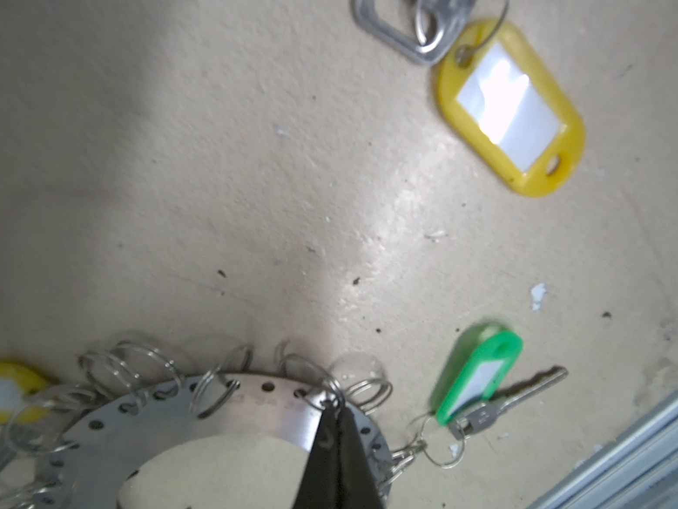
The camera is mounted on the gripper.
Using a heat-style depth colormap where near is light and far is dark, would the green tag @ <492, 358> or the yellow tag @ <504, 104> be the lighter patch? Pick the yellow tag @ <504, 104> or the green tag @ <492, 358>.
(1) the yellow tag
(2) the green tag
1
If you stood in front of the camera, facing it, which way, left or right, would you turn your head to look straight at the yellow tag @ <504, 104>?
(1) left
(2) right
1
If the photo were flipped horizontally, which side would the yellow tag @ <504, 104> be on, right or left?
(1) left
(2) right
1
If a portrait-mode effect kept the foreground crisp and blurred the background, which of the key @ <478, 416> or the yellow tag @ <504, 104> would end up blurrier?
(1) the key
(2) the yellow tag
1
